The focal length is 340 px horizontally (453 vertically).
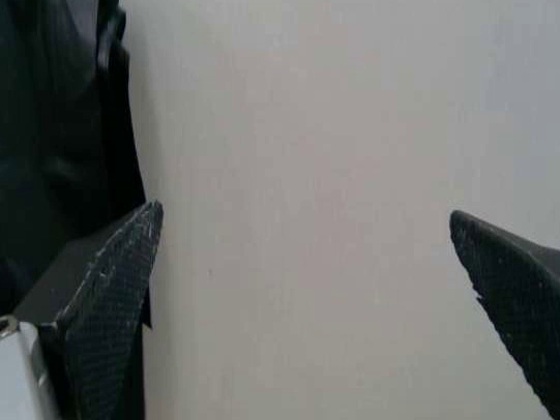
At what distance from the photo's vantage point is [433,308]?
1.624 feet

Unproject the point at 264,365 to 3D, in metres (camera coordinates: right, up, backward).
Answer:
(-0.022, -0.163, -0.469)

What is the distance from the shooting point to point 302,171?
0.44 meters

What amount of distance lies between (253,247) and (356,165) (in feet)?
0.53

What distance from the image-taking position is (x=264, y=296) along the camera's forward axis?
0.46m

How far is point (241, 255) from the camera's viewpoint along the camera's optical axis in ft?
1.46

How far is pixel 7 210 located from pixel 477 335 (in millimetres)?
626

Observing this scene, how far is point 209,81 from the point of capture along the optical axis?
0.41 metres

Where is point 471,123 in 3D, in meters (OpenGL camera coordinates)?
(0.259, 0.088, -0.467)

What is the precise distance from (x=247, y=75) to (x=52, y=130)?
224 millimetres

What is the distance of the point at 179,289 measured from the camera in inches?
17.24

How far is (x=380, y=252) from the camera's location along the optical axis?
1.551ft

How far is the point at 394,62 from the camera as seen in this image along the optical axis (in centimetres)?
44.2

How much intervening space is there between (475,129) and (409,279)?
0.582 ft

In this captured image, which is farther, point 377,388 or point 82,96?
point 377,388

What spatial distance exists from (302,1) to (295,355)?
1.152ft

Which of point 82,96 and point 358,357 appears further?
point 358,357

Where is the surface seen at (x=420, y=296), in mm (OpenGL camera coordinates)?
(200, -92, -490)

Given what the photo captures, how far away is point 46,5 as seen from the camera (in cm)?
32.6

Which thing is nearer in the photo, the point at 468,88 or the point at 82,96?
the point at 82,96

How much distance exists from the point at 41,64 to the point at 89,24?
62 mm
